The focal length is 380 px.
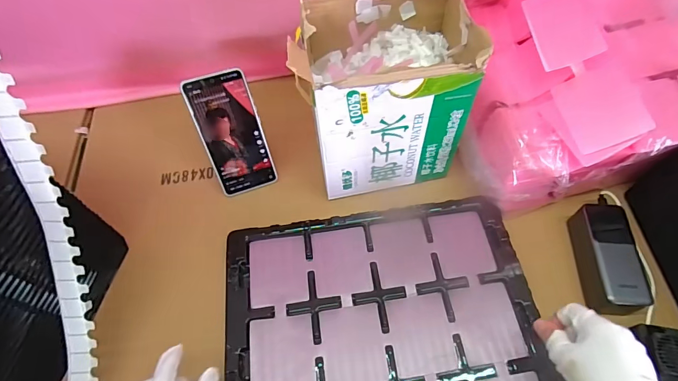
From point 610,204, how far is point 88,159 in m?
0.755

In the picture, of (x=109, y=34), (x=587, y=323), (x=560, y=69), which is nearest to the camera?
(x=587, y=323)

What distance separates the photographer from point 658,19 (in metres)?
0.521

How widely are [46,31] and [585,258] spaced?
77.0 cm

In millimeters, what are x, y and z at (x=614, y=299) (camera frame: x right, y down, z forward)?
(314, 124, 417)

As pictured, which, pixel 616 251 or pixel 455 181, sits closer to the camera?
pixel 616 251

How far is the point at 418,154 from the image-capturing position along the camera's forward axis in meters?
0.499

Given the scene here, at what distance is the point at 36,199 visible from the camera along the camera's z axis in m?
0.367

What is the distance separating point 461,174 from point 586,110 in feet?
0.594

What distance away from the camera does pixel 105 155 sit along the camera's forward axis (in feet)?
2.023

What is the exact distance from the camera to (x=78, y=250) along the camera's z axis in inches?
15.34

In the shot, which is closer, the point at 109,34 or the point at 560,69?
the point at 560,69

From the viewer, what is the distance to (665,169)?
1.530ft

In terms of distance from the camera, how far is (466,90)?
1.352 ft

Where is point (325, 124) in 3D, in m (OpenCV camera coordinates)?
(-0.013, -0.071, 0.420)

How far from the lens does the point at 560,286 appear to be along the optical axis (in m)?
0.470

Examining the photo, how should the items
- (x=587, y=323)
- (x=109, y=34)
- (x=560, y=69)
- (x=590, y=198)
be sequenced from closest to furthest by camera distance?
(x=587, y=323)
(x=560, y=69)
(x=590, y=198)
(x=109, y=34)

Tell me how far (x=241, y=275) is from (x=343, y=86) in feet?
0.898

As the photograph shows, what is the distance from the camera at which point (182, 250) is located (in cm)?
58.2

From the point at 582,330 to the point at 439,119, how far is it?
0.877 feet

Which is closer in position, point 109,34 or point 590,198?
point 590,198

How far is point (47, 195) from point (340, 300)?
1.040 feet

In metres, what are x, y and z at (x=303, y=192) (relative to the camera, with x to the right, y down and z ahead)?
(-0.057, 0.003, 0.647)
